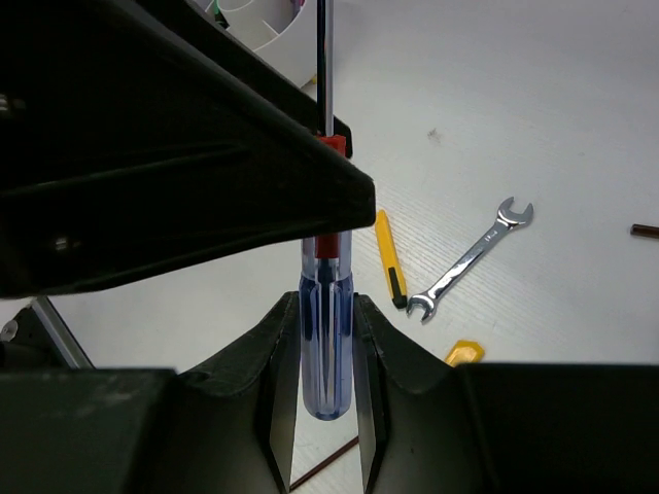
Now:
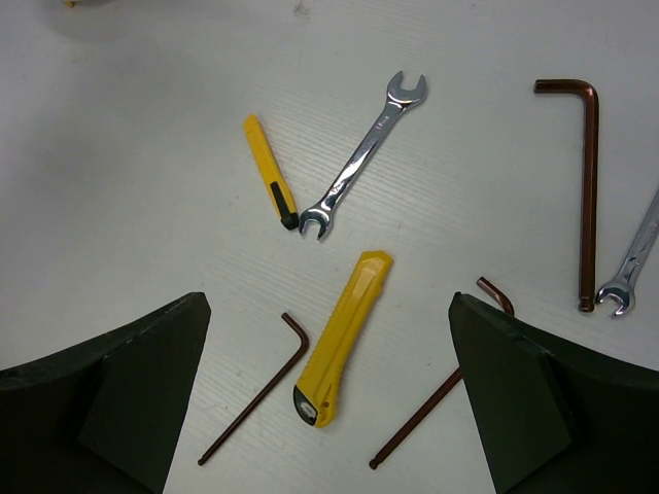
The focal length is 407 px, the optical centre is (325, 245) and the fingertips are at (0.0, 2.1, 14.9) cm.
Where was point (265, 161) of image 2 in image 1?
[387, 248]
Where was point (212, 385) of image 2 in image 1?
[309, 426]
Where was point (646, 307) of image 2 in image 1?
out of view
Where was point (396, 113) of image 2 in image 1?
[504, 230]
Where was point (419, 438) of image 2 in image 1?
out of view
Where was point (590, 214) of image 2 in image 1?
out of view
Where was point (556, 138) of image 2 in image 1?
[648, 276]
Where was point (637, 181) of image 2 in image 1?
out of view
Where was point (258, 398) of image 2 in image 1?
[347, 447]
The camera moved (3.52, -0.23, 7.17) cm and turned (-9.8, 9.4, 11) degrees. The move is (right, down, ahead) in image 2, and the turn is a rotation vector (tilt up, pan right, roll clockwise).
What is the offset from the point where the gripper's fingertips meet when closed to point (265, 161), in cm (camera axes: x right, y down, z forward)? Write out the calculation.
Match in image 1: (387, 248)
Lens distortion: small
Without the rotation = (387, 248) rotated by (9.8, -9.4, -11) degrees = (313, 173)
Disparity in x = 313 - 265 = 48 px
Pixels from centre = 313 - 325 = -12 px
Depth = (focal length * move right - pixels from centre * move ahead) / disparity = (407 * 3.52 - (-12) * 7.17) / 48 = (1432.64 - (-86.04)) / 48 = 1518.68 / 48 = 31.6 cm
Right of the camera = (x - centre x) * depth / focal length = (265 - 325) * 31.6 / 407 = -4.7 cm
Down from the camera = (y - centre y) * depth / focal length = (161 - 245) * 31.6 / 407 = -6.5 cm
Offset = (right, down, depth) - fingertips = (-4.7, -6.5, 31.6) - (0.0, 2.1, 14.9) = (-4.7, -8.6, 16.7) cm
Between the fingers? no
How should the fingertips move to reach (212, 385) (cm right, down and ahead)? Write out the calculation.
Match in image 1: (309, 426)
Lens distortion: small
Without the rotation = (309, 426) rotated by (9.8, -9.4, -11) degrees = (271, 356)
Disparity in x = 271 - 212 = 59 px
Pixels from centre = 271 - 325 = -54 px
Depth = (focal length * move right - pixels from centre * move ahead) / disparity = (407 * 3.52 - (-54) * 7.17) / 59 = (1432.64 - (-387.18)) / 59 = 1819.82 / 59 = 30.8 cm
Right of the camera = (x - centre x) * depth / focal length = (212 - 325) * 30.8 / 407 = -8.6 cm
Down from the camera = (y - centre y) * depth / focal length = (385 - 245) * 30.8 / 407 = 10.6 cm
Offset = (right, down, depth) - fingertips = (-8.6, 10.6, 30.8) - (0.0, 2.1, 14.9) = (-8.6, 8.5, 15.9) cm
Between the fingers? no
